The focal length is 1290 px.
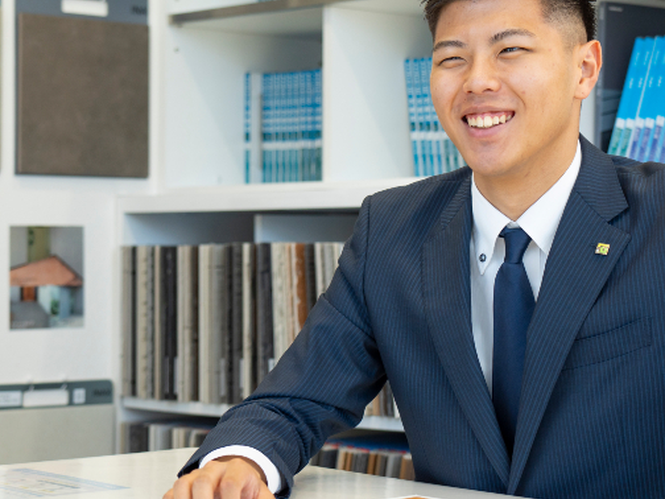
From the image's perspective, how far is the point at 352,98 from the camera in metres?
3.17

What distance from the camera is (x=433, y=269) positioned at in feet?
6.04

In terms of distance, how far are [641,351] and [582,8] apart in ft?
1.88

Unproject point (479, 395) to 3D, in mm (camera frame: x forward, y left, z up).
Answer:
(1708, -195, -193)

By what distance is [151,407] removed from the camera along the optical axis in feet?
11.4

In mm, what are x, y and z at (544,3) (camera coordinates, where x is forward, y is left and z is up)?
(1883, -312, 363)

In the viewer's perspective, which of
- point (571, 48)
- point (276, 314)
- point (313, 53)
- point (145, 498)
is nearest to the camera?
point (145, 498)

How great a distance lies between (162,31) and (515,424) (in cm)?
212

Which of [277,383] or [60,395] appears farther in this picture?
[60,395]

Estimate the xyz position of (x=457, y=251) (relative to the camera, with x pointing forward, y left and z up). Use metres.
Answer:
(1.83, -0.18, 0.00)

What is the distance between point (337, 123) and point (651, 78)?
812 millimetres

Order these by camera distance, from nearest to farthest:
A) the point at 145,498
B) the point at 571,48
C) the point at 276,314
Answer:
1. the point at 145,498
2. the point at 571,48
3. the point at 276,314

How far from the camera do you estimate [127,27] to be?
11.4 feet

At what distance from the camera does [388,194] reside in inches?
79.7

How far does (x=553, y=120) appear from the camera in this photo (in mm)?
1868

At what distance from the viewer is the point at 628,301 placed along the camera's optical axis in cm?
170

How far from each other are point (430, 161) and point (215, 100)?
778mm

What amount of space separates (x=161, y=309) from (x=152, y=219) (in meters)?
0.28

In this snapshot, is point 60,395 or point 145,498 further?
point 60,395

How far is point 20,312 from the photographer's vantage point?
3334mm

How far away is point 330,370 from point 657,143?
1.11 metres

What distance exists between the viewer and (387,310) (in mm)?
1860
